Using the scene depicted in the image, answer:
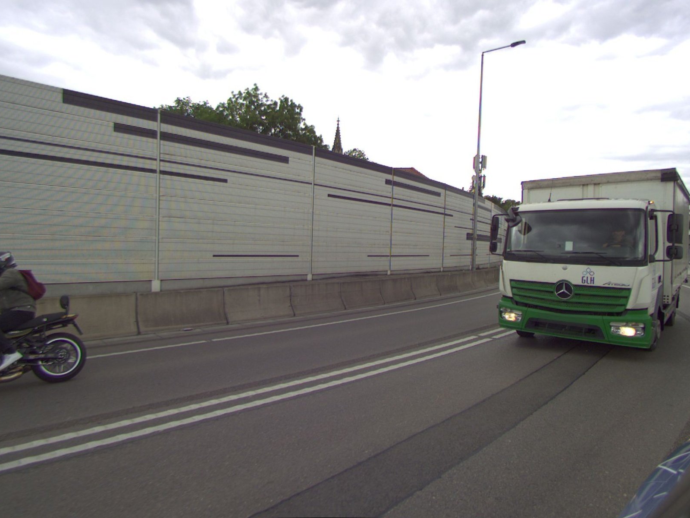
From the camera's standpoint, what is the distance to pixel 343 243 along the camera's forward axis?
593 inches

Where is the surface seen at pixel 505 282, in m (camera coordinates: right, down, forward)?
(2.88, 0.40, 7.84)

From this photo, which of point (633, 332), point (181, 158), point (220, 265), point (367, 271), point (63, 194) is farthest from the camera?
point (367, 271)

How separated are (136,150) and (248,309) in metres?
4.48

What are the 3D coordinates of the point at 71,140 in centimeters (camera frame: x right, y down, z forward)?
(-590, -246, 896)

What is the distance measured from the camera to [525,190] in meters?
9.12

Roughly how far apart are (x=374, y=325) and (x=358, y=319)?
102 centimetres

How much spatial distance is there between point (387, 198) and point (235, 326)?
9.10m

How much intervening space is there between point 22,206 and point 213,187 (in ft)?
13.9

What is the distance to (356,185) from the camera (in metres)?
15.5

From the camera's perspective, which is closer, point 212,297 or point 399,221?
point 212,297

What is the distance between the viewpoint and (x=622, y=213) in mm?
7938

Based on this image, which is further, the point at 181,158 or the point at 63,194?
the point at 181,158

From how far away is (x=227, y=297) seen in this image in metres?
10.2

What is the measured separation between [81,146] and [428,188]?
46.7 ft

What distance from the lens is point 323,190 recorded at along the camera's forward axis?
14.2m

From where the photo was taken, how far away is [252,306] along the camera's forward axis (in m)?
10.7

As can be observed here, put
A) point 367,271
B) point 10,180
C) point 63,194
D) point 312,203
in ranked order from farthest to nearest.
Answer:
point 367,271 > point 312,203 > point 63,194 > point 10,180

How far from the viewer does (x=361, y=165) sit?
15.6m

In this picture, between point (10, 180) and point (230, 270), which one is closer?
point (10, 180)

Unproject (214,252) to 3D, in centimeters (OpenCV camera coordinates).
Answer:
(-351, -16, 1142)

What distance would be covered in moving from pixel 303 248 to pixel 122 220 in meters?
5.49

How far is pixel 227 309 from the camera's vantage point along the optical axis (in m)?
10.2
